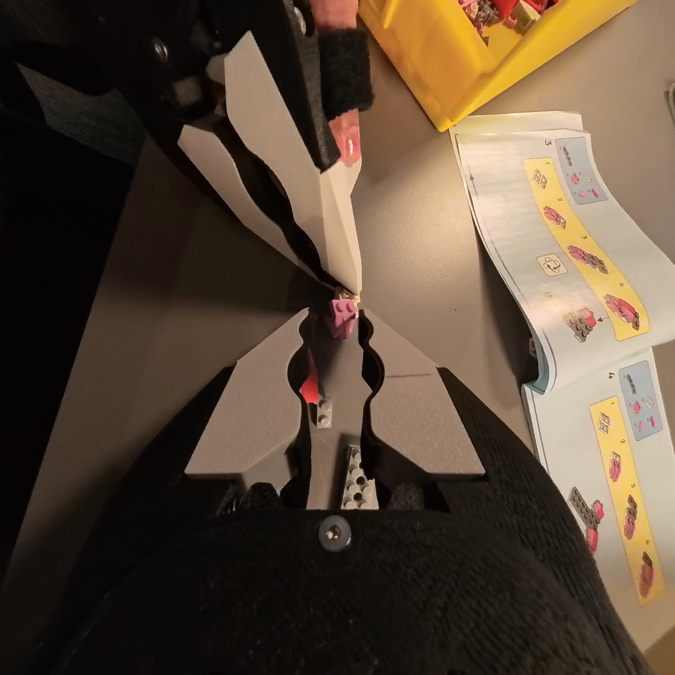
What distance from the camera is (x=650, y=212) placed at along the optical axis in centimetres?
23.4

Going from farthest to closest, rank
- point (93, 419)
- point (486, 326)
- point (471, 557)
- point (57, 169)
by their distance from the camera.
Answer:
point (57, 169), point (486, 326), point (93, 419), point (471, 557)

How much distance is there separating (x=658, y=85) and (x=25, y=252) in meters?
0.507

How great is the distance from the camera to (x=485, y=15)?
0.635 ft

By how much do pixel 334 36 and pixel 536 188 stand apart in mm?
182

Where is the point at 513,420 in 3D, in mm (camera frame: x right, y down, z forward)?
(114, 54, 184)

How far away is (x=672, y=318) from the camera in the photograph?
18.5cm

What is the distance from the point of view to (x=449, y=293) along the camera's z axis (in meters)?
0.179

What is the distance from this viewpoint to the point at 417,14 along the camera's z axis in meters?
0.137

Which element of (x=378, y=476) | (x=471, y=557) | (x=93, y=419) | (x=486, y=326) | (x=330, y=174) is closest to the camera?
(x=471, y=557)

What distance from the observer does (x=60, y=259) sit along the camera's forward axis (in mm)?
176

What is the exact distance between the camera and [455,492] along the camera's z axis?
0.060 metres

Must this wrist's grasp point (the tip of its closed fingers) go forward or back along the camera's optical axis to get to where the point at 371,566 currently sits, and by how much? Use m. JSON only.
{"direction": "back", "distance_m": 0.107}

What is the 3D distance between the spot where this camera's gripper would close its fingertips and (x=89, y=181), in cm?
22.8

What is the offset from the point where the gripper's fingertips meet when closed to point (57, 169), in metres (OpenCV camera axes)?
(-0.205, -0.109, 0.054)

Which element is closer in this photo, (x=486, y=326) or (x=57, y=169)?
(x=486, y=326)

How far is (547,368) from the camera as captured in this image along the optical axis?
0.165 meters

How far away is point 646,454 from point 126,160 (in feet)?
3.671

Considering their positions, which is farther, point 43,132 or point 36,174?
point 43,132

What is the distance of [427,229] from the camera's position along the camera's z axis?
179 mm

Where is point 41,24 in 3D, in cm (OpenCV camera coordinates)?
(-18.1, -19.2, 17.4)

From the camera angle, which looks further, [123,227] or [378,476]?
[123,227]

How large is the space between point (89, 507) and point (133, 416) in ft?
0.134

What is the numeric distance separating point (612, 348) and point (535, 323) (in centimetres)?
5.5

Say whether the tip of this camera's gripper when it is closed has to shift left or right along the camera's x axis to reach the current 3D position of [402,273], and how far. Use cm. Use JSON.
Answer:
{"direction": "right", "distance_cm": 4.0}

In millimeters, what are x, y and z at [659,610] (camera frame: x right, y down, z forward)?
(228, 193, 200)

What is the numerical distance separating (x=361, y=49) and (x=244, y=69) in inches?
1.76
